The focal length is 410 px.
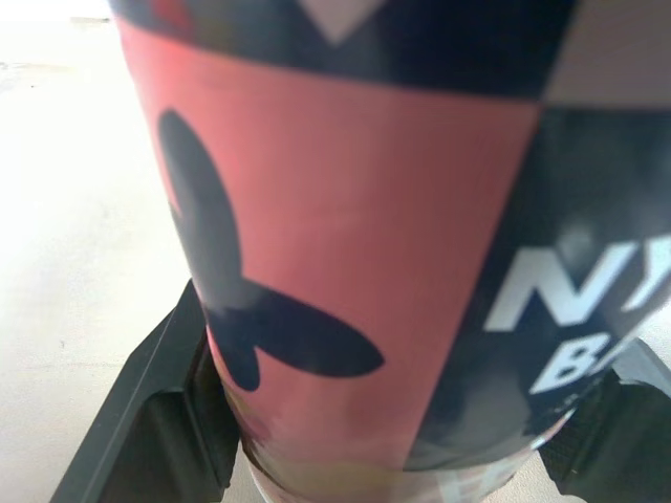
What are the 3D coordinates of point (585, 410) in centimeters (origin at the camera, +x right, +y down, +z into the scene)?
(3.7, 2.4, 6.0)

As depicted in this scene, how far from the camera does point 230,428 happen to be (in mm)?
67

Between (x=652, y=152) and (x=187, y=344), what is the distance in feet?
0.20

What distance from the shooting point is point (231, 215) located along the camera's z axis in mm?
45

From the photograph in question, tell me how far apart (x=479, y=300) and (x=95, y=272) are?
121mm

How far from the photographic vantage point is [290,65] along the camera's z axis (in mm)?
35

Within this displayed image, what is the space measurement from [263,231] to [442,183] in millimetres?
19

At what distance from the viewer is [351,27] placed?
32 mm

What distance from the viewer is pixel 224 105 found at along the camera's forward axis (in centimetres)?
3.8

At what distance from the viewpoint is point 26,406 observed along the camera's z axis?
0.10 metres

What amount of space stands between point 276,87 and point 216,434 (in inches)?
2.05

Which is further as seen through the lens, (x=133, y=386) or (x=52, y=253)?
(x=52, y=253)

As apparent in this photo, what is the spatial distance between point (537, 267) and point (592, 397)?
32 millimetres

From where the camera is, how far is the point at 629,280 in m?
0.04

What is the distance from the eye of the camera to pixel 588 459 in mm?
62

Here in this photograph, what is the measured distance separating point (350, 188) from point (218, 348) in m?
0.03

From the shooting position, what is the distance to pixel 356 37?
3.3 cm

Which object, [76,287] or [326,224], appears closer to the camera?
[326,224]

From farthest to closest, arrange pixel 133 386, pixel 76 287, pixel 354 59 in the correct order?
pixel 76 287 → pixel 133 386 → pixel 354 59

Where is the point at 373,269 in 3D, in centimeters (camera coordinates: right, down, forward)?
(0.4, 0.2, 4.3)

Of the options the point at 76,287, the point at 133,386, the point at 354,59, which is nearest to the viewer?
the point at 354,59

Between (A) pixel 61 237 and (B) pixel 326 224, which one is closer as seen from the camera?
(B) pixel 326 224

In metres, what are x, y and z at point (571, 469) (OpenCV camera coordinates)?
(0.038, 0.035, 0.065)
